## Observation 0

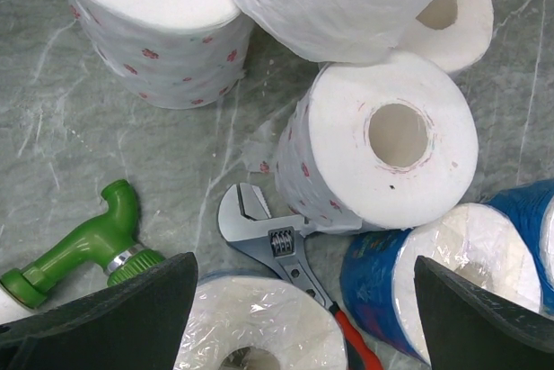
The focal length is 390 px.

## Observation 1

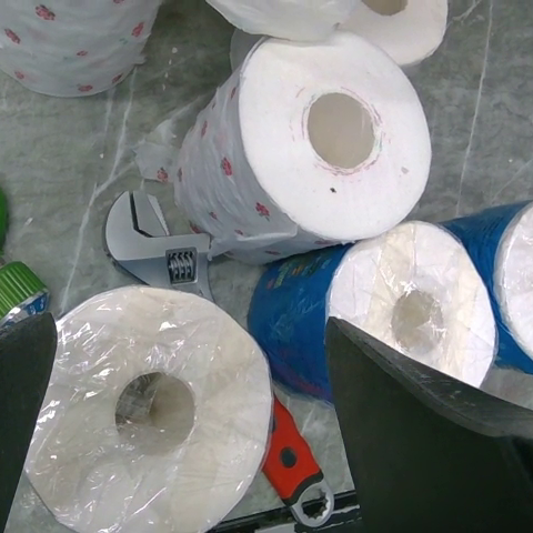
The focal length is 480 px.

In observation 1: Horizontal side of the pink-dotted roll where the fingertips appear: right
